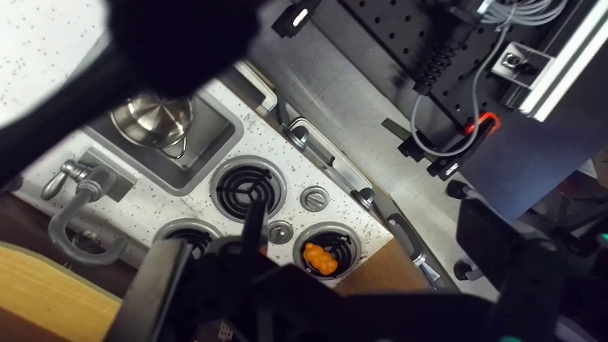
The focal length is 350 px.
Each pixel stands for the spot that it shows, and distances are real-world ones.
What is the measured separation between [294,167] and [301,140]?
0.195 ft

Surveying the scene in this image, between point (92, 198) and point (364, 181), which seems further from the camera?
point (364, 181)

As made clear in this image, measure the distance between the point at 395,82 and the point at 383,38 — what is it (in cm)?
6.1

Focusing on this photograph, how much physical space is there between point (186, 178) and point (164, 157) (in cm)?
5.3

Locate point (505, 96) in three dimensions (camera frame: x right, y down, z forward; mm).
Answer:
(264, -98, 462)

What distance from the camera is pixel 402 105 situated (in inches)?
19.70

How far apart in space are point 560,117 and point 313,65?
793 millimetres

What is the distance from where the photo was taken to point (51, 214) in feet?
2.05

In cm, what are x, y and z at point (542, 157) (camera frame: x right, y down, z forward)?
(34.3, -2.0, 50.8)

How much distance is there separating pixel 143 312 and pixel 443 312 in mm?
72

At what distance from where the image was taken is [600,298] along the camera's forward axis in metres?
0.11

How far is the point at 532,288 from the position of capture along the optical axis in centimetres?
8.9

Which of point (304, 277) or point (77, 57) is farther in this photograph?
point (77, 57)

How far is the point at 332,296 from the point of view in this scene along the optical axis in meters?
0.08

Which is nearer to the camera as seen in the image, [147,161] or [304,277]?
[304,277]

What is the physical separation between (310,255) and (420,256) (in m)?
0.22

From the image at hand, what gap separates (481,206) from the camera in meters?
0.15

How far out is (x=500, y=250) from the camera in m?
0.13

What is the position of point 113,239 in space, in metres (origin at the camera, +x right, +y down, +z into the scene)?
(-0.352, 0.126, 0.653)

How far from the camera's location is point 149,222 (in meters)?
0.65

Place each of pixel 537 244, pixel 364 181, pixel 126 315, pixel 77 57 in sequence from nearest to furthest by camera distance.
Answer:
pixel 126 315, pixel 537 244, pixel 77 57, pixel 364 181

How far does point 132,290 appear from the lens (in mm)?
90

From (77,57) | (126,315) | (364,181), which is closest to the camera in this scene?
(126,315)
